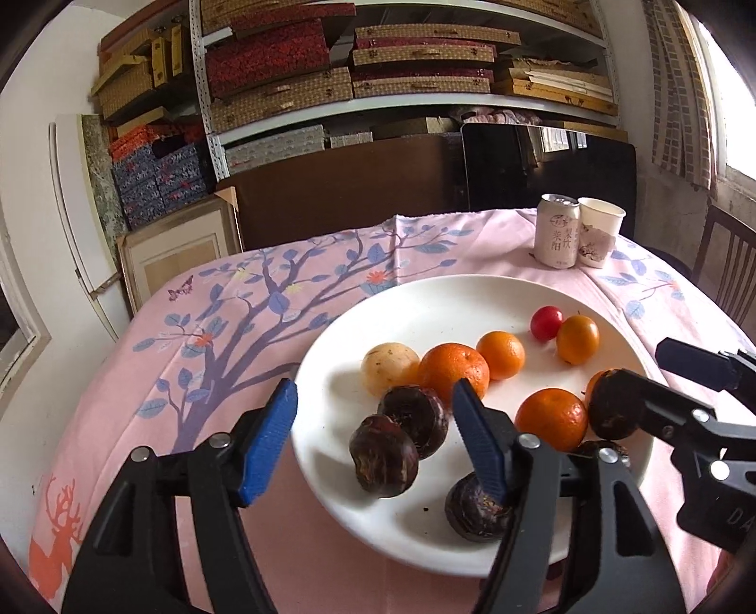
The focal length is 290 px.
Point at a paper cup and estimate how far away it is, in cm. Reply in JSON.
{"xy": [599, 232], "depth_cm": 28.2}
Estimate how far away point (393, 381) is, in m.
0.18
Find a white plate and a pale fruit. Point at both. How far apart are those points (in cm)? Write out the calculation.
White plate: at (425, 302), depth ≈ 26.9 cm
Pale fruit: at (390, 370), depth ≈ 18.6 cm
Gap in the image plane ≈ 6.0 cm
Depth gap = 26.9 - 18.6 = 8.3 cm
Total distance = sqrt(gap in the image plane^2 + depth gap^2) = sqrt(6.0^2 + 8.3^2) = 10.2 cm
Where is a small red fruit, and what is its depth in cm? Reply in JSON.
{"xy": [546, 322], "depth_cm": 21.0}
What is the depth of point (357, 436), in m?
0.13
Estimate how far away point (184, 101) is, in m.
0.93
